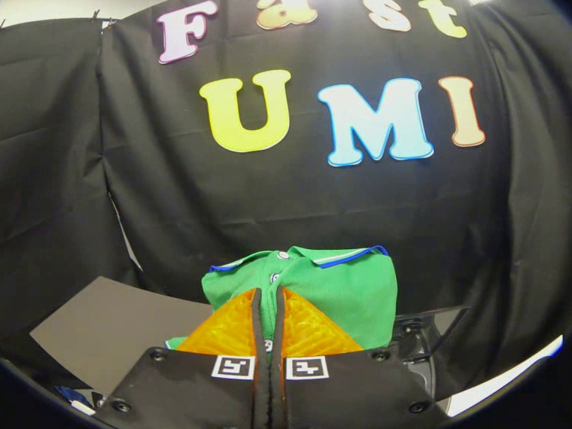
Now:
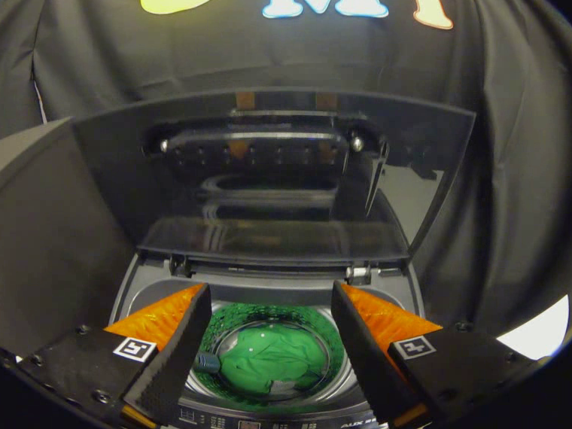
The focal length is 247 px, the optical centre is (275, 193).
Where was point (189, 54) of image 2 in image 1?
[266, 199]
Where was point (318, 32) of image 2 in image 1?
[376, 179]
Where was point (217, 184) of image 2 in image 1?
hidden
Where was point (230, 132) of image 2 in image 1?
hidden
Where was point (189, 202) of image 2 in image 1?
hidden
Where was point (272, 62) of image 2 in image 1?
[339, 209]
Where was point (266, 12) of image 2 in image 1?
[331, 160]
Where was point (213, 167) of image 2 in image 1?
hidden
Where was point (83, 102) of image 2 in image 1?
[164, 227]
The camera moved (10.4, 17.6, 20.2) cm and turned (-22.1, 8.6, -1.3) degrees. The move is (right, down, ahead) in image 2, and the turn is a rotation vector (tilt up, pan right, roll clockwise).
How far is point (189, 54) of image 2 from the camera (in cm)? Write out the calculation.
Match in image 1: (266, 199)
Lens distortion: too large to triangulate
Depth by eye ≈ 59.5 cm
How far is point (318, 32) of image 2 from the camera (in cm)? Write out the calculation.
Match in image 1: (376, 179)
Lens distortion: too large to triangulate
Depth by eye ≈ 53.8 cm
